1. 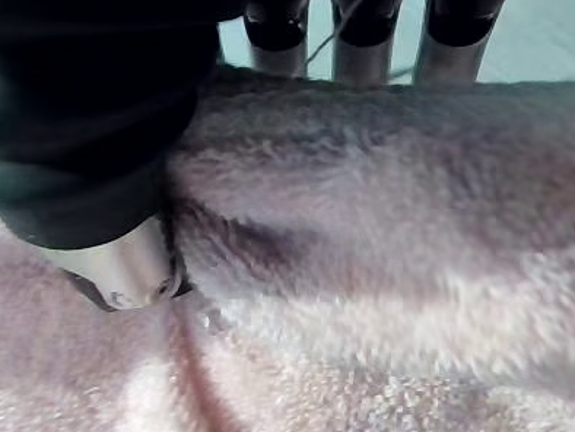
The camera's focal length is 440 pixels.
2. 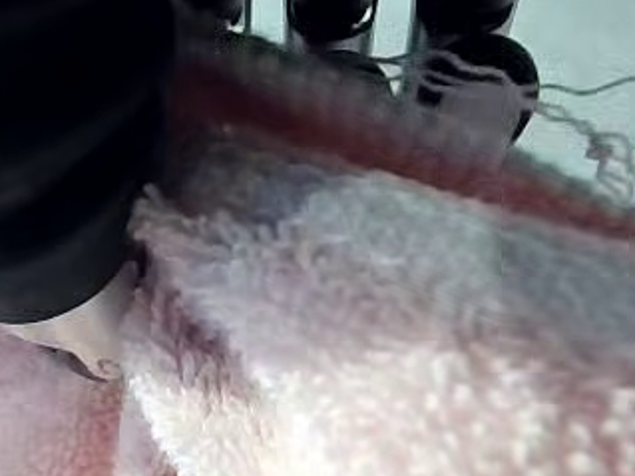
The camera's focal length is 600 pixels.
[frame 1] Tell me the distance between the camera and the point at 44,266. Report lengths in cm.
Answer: 11 centimetres
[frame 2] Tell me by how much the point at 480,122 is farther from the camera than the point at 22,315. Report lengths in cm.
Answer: 4 centimetres
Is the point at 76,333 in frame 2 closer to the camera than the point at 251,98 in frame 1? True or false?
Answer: true
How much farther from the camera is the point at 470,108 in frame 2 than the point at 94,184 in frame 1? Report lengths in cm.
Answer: 5 centimetres
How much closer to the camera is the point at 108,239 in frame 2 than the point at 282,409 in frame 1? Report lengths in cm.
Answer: 4 centimetres
